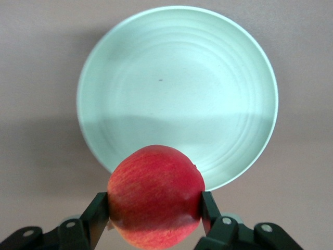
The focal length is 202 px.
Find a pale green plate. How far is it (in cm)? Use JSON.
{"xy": [176, 93], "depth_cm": 24.5}
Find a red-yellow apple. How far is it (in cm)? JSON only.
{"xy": [156, 192], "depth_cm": 14.4}
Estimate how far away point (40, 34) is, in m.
0.226
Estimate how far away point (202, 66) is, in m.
0.231
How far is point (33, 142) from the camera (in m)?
0.282
